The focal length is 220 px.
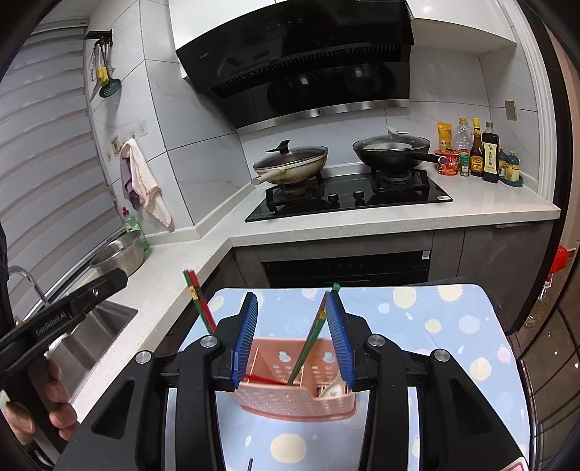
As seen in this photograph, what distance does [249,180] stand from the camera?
1243 millimetres

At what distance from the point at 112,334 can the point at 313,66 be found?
3.818ft

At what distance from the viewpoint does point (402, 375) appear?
0.058 meters

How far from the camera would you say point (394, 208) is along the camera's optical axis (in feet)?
2.160

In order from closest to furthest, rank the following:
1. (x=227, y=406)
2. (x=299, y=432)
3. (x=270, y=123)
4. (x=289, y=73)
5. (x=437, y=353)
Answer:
1. (x=437, y=353)
2. (x=299, y=432)
3. (x=227, y=406)
4. (x=289, y=73)
5. (x=270, y=123)

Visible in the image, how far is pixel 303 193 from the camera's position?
35.98 inches

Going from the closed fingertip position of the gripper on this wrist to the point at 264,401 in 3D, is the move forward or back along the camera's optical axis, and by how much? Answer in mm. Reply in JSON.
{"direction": "forward", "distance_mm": 103}

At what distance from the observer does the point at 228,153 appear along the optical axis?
1.031 metres

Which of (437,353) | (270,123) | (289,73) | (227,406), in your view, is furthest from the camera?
(270,123)

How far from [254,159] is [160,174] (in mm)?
610

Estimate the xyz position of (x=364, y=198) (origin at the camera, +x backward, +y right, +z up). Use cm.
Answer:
(-76.2, 25.8, 16.0)

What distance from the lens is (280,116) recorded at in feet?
3.208

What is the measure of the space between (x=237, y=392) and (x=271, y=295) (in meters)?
0.283

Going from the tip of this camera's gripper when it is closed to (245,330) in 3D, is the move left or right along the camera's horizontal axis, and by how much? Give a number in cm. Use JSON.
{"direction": "left", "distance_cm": 2.1}

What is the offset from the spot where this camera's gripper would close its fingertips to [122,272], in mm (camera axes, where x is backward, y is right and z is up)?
(-21, -144, 12)

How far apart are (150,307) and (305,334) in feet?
1.331

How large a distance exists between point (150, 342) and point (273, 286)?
0.526 m

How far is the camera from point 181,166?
0.726 m

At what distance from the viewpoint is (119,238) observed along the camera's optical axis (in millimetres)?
787

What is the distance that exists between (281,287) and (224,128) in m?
0.822

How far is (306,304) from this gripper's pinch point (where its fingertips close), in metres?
0.347

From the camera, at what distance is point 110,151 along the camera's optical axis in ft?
2.289

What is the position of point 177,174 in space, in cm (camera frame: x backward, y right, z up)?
(-70.6, -41.0, 24.9)

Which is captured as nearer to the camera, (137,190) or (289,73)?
(137,190)

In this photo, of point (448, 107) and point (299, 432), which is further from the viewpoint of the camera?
point (448, 107)

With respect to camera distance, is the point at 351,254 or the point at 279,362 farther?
the point at 351,254

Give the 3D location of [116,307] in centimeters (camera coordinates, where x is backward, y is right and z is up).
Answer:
(-52.5, -54.7, -20.0)
